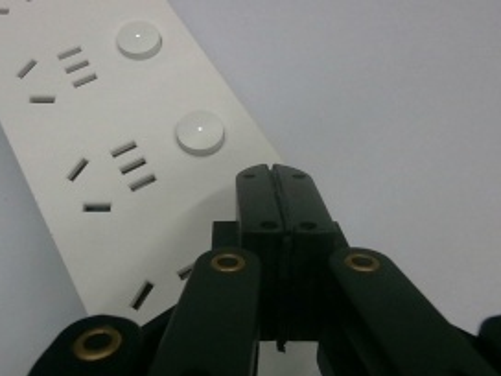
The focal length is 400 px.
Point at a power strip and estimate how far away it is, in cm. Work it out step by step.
Location: (135, 135)
Endpoints: (24, 171), (222, 80)
Apparent span = sqrt((222 - 24)^2 + (171 - 80)^2) = 218 px
True span: about 6.7 cm
Depth = focal length * true span / apparent span = 400 * 6.7 / 218 = 12.3 cm
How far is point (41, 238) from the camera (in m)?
0.14
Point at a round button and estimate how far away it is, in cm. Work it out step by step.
Location: (139, 41)
Endpoints: (116, 41), (161, 41)
Apparent span = 161 - 116 = 45 px
True span: about 1.4 cm
Depth = focal length * true span / apparent span = 400 * 1.4 / 45 = 12.4 cm
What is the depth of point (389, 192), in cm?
15.3
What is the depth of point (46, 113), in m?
0.12
